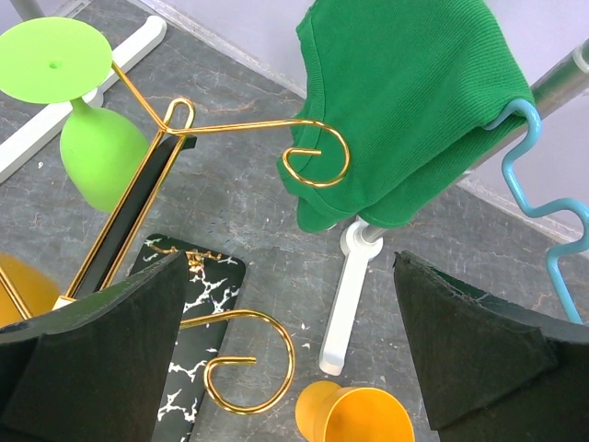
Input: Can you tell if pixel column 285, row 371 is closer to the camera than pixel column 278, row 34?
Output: yes
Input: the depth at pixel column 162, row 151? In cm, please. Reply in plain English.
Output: Pixel column 162, row 151 has a depth from the camera of 24.6 cm.
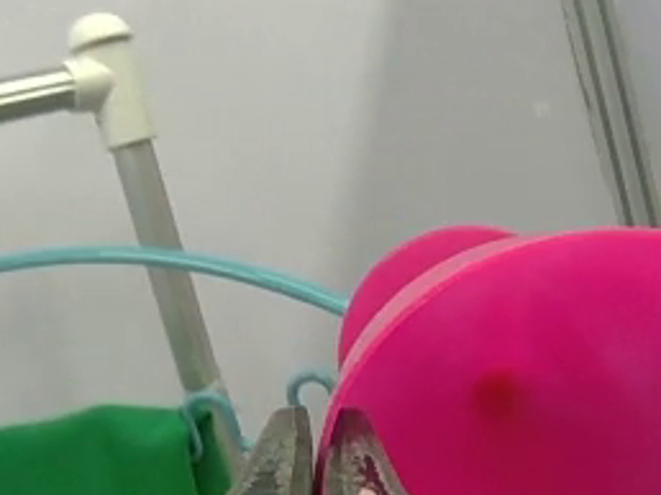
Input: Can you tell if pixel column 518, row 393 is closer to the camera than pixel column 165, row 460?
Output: yes
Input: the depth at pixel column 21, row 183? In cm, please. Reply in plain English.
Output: Pixel column 21, row 183 has a depth from the camera of 66.4 cm.
